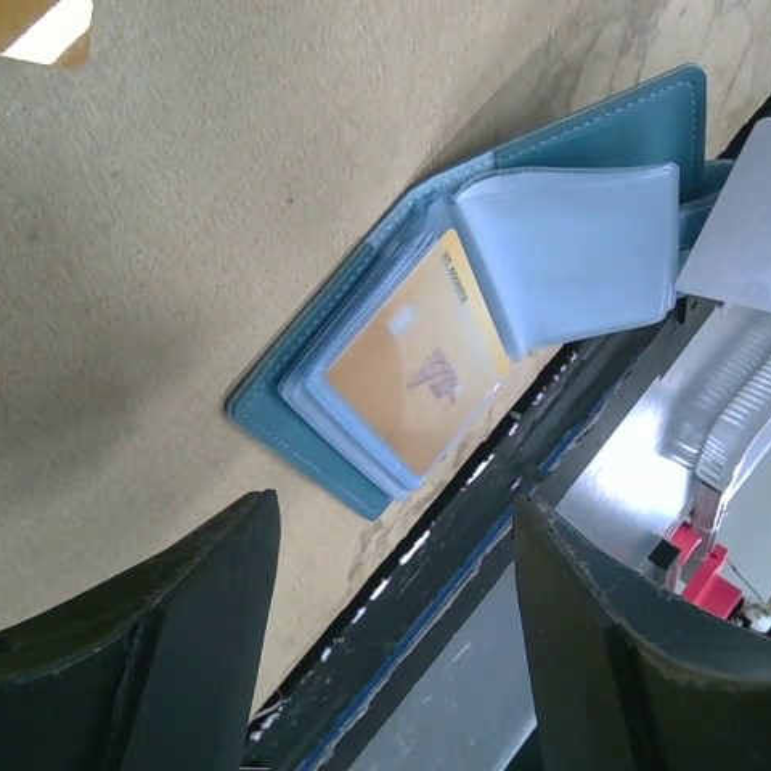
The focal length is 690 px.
Question: The gold card located at 416,373: how far in front of the fingers, along the direction the hand points?
A) 0.037 m
B) 0.110 m
C) 0.064 m
D) 0.021 m
Answer: C

Question: How far laterally do the gripper fingers have to travel to be aligned with the gold card located at 416,373?
Answer: 0.004 m right

